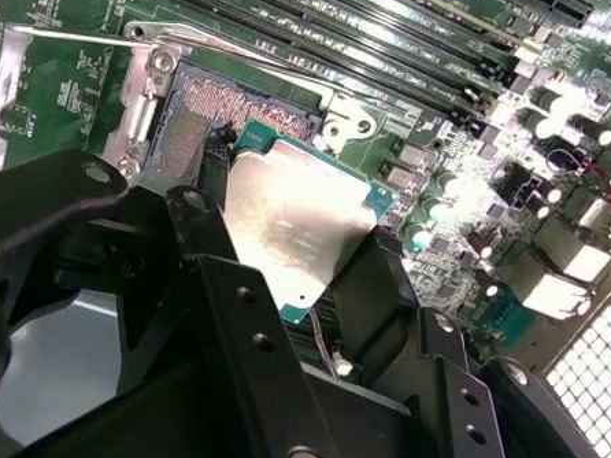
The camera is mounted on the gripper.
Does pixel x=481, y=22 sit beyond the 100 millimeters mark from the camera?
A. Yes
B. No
A
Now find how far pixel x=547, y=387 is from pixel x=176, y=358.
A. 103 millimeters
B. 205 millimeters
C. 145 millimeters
B
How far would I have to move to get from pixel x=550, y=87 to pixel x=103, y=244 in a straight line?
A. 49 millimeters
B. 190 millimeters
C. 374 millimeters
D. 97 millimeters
B
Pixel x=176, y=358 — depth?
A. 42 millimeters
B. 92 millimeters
B
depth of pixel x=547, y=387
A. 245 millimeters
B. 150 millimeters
A
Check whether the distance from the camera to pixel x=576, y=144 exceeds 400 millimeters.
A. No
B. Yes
A
